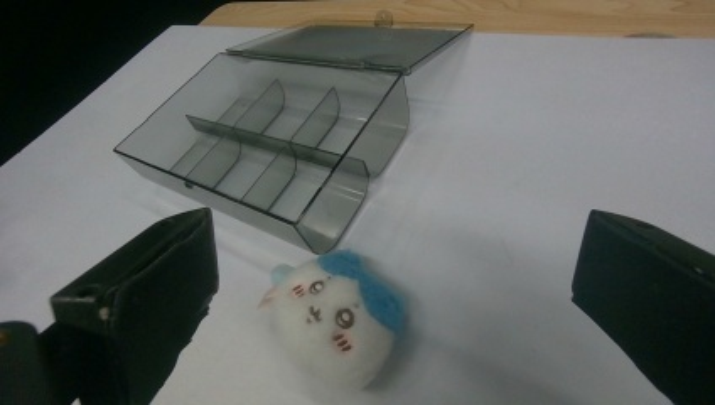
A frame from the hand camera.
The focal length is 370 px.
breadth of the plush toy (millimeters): 50
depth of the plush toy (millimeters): 161
